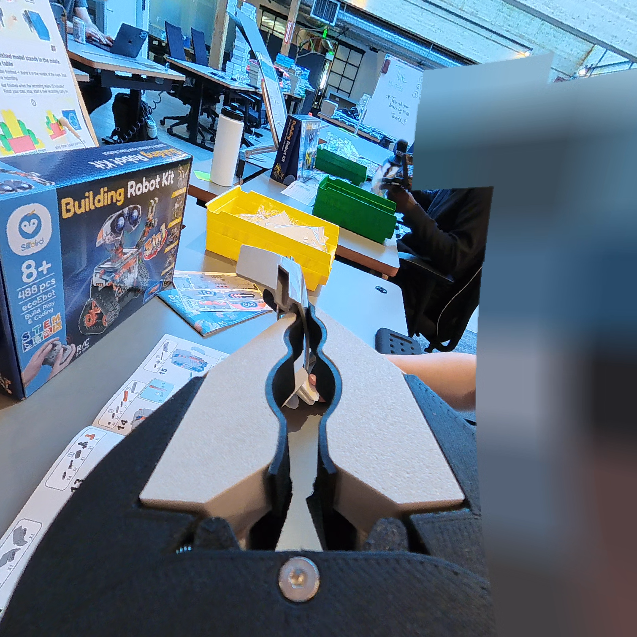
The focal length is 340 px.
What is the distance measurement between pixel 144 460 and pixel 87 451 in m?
0.331

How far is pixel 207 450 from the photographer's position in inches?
2.83

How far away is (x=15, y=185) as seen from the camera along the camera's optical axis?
27.3 cm

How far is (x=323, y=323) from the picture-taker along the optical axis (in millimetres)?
120

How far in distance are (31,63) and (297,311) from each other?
20.71 inches

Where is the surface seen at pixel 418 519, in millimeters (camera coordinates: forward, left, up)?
(60, -18, -36)

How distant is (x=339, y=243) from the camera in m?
1.062

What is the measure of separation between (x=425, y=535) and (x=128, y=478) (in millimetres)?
58

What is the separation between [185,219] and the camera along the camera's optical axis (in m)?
0.865

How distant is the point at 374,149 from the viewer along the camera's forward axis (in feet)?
8.760

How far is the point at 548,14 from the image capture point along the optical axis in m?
5.194

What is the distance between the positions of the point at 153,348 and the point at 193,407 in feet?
1.468

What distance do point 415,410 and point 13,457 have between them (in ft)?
1.325

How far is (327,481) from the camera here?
0.072 m

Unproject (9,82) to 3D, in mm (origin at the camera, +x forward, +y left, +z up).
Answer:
(383, 339, 257)

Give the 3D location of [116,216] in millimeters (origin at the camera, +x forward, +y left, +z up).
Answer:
(388, 229, 115)

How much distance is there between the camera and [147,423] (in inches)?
3.08

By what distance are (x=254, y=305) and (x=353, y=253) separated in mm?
492
